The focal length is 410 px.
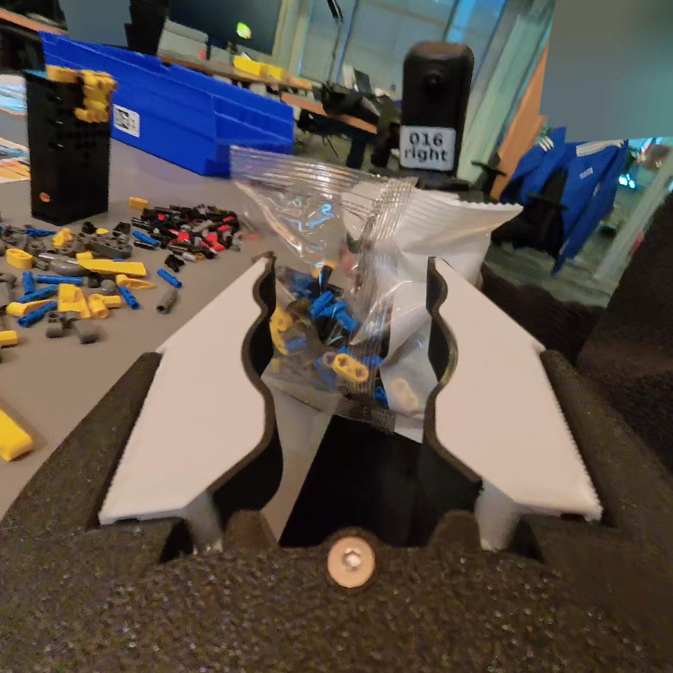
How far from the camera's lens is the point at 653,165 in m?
3.697

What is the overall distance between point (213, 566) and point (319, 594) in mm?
14

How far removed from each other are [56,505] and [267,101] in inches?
28.17

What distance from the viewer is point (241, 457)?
71 mm

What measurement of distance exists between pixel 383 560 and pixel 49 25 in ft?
8.651

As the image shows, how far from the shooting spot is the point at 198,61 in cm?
278.3

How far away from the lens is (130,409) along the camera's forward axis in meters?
0.081

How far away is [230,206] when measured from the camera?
0.466 m

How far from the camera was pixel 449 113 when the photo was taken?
25.9 centimetres

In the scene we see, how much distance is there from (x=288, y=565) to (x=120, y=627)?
0.019 metres

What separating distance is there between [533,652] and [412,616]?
1.3cm

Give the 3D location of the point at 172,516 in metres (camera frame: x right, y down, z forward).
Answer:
(-0.024, 0.026, 0.065)

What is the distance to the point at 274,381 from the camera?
0.201m

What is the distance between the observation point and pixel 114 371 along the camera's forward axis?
0.215 m

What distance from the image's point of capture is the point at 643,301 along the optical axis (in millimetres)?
234

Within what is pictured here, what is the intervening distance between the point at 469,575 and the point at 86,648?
1.74 inches

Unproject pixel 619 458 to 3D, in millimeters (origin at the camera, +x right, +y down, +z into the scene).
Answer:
(48, 20, 69)

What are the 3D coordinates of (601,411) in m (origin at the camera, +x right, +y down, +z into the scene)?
(0.051, 0.014, 0.077)
